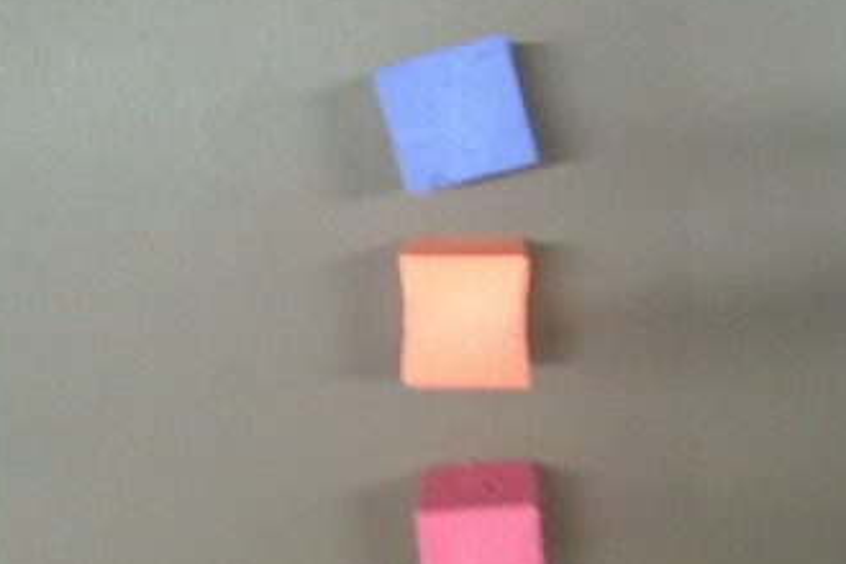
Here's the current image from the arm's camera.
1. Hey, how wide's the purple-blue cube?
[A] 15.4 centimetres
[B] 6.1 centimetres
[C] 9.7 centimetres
[B] 6.1 centimetres
